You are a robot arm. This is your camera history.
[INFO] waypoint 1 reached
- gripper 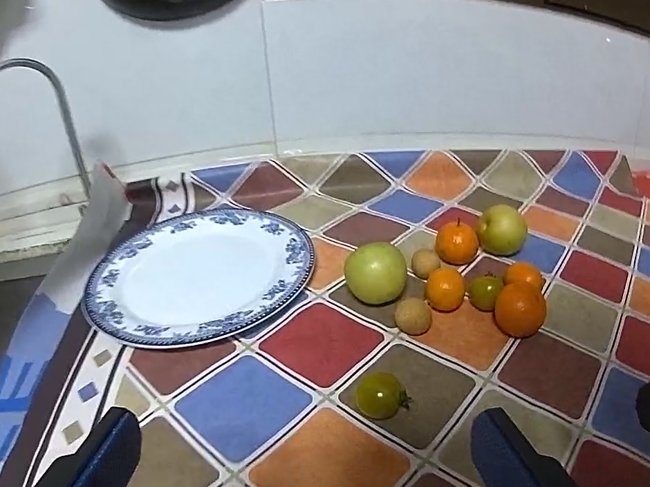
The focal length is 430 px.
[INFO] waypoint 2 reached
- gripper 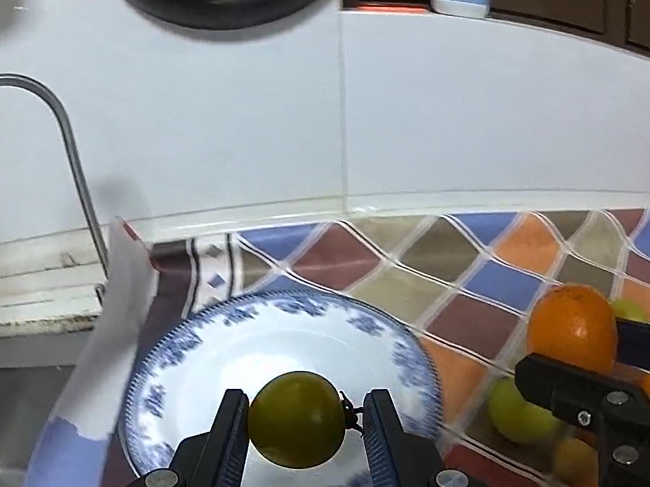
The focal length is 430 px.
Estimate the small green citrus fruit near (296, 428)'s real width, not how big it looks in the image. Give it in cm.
My estimate is 2.8 cm.
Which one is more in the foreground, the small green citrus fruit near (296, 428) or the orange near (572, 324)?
The small green citrus fruit sits closer.
